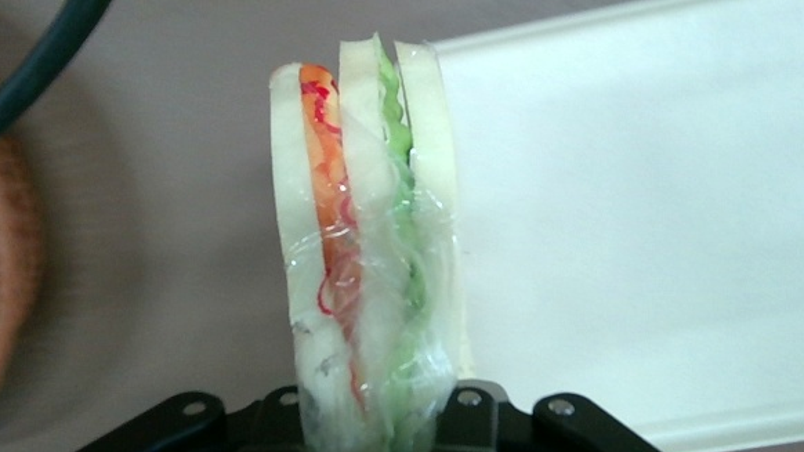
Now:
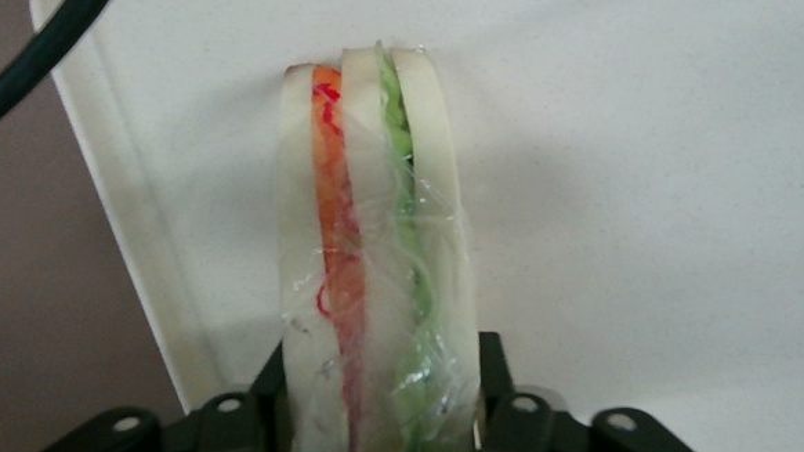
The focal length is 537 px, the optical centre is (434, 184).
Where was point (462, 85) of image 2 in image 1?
[625, 154]
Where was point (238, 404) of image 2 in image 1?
on the gripper
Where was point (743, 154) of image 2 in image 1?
[781, 200]
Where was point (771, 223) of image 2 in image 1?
[796, 240]
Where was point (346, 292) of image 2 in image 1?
moved
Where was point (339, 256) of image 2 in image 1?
moved
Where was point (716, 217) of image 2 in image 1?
[765, 236]
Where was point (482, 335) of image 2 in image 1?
on the gripper
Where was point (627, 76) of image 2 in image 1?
[718, 154]
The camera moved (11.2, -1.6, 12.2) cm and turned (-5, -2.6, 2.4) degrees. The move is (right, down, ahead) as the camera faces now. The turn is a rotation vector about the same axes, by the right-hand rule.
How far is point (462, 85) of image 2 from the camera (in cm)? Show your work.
Match in image 1: (625, 154)
Lens distortion: small
With the camera's turn undone = (625, 154) rotated by (5, 2.6, -2.4) degrees = (652, 97)
Disparity in x = 652 - 462 = 190 px
Pixels from centre = 652 - 434 = 218 px
Depth = (focal length * move right - pixels from centre * move ahead) / disparity = (537 * 11.2 - 218 * 12.2) / 190 = (6014.4 - 2659.6) / 190 = 3354.8 / 190 = 17.7 cm
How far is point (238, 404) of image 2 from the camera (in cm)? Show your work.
Match in image 1: it moves with the camera, so can't triangulate
Depth by eye ~ 11.5 cm
